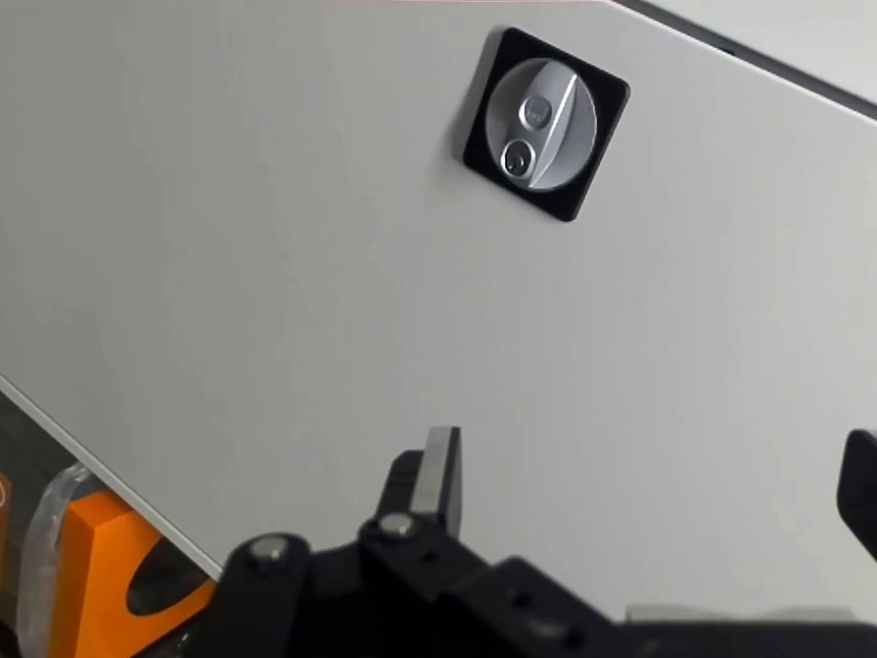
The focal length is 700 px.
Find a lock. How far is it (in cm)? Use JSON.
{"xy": [554, 100], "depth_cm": 41.6}
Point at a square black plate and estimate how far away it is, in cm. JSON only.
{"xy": [523, 47], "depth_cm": 42.7}
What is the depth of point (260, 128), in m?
0.545
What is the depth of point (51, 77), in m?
0.652
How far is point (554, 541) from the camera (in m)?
0.525
